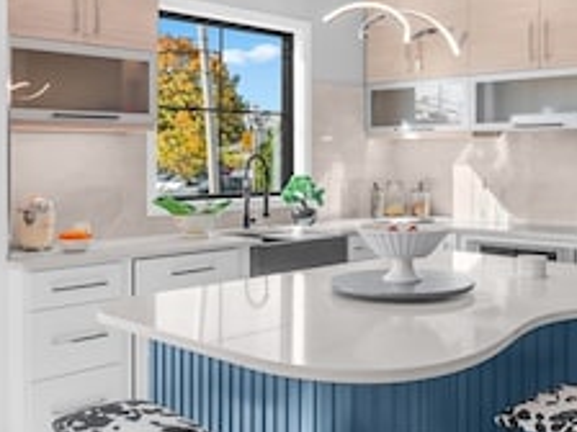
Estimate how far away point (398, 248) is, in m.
2.508
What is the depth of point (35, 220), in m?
3.525
